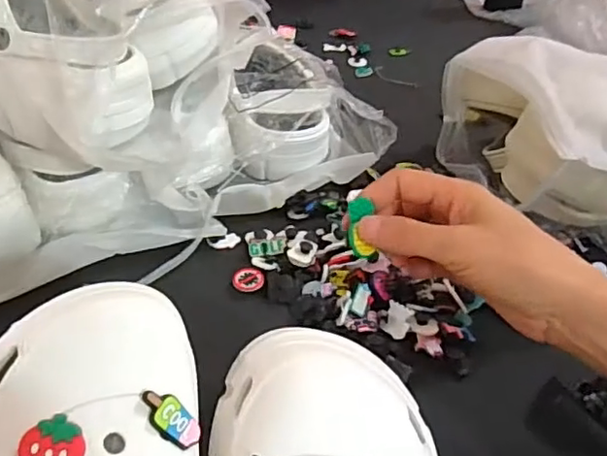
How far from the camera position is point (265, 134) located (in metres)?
0.537

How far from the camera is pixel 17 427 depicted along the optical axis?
246mm

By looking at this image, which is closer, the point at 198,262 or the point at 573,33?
the point at 198,262

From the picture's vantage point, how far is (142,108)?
46.3 cm

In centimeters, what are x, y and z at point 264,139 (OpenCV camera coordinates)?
(-3.6, -8.2, 53.5)

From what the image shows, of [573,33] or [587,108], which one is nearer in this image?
[587,108]

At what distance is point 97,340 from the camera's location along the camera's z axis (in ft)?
0.858

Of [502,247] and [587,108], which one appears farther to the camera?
[587,108]

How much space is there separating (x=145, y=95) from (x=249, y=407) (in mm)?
289

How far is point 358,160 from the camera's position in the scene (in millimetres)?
564

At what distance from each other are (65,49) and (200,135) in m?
0.143

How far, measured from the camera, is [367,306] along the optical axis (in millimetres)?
453

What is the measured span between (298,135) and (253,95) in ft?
0.188

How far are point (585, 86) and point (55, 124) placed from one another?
398 millimetres

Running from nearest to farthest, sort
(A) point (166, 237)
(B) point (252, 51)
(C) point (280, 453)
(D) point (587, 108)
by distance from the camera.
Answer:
1. (C) point (280, 453)
2. (D) point (587, 108)
3. (A) point (166, 237)
4. (B) point (252, 51)

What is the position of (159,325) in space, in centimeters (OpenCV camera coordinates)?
(-6.7, 4.5, 27.5)

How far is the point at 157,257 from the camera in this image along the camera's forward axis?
1.639 feet

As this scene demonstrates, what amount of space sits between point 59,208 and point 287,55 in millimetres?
279

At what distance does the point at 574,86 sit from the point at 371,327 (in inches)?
9.52

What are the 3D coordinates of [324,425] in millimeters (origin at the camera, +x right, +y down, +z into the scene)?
(9, 85, 268)

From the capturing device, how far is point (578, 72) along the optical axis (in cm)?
47.9

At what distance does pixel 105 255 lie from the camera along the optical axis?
1.584 ft

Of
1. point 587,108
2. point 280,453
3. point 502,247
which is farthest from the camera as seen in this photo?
point 587,108
